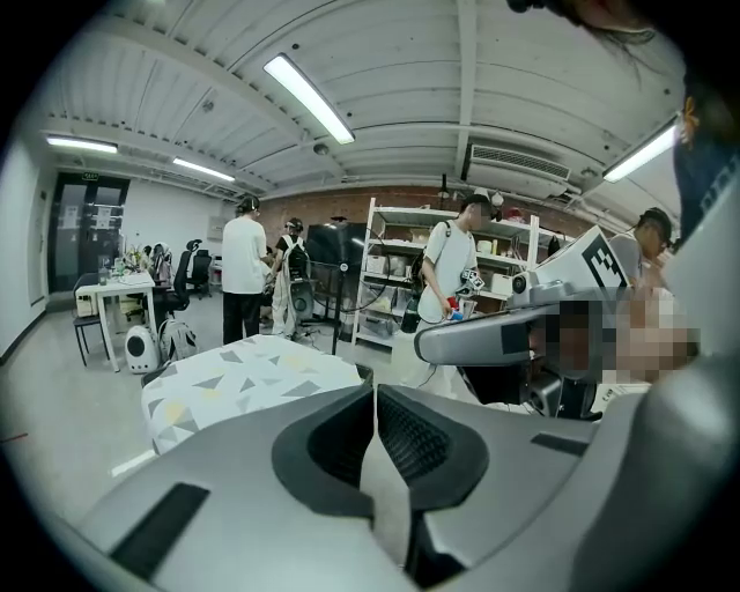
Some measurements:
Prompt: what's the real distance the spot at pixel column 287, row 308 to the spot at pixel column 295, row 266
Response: It's about 0.57 m.

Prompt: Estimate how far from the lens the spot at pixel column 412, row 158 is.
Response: About 2.31 m.

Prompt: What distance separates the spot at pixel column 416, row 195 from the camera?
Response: Close to 2.57 m.

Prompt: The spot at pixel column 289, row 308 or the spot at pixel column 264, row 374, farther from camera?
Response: I'd go with the spot at pixel column 289, row 308.

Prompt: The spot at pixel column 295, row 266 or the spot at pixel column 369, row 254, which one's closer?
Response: the spot at pixel column 295, row 266

